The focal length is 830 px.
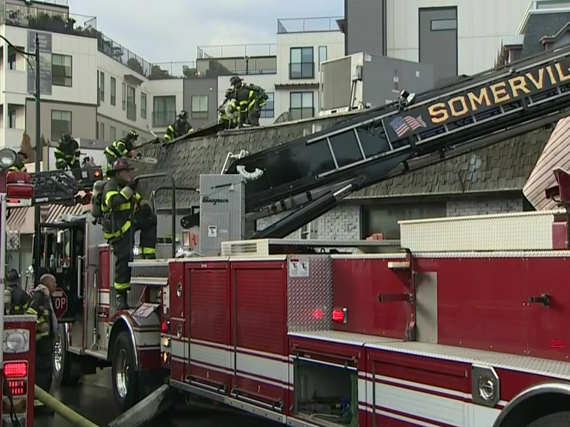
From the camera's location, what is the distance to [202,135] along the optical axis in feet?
63.2

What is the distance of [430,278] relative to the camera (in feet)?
18.4

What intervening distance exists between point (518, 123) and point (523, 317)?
3.92 m

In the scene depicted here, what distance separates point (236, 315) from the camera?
7.45 meters

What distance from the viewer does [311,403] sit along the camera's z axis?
656cm

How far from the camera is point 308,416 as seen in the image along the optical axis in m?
6.43

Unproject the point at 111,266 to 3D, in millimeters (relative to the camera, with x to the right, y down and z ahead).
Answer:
(-2254, 690, 10753)

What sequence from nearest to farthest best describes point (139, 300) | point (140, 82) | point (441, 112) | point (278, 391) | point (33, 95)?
1. point (278, 391)
2. point (441, 112)
3. point (139, 300)
4. point (33, 95)
5. point (140, 82)

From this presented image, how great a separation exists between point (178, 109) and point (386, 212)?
40.2 meters

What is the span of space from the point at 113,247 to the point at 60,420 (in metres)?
2.25

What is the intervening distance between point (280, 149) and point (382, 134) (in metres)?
1.18

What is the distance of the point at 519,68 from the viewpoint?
818 cm

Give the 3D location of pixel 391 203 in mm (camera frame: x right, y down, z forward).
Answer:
(1944, -185, 15264)

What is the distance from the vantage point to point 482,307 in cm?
517

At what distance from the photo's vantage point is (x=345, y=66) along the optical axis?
17214 millimetres

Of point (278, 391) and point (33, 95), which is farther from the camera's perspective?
point (33, 95)

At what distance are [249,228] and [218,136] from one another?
8974 mm

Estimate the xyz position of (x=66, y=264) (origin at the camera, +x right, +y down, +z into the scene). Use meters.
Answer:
(-3.28, 0.77, 12.47)

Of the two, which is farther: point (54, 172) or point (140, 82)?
point (140, 82)

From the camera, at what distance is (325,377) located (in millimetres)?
6574

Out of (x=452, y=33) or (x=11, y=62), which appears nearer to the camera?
(x=452, y=33)

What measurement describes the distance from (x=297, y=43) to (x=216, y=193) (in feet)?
134

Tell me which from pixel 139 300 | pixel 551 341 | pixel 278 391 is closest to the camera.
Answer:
pixel 551 341
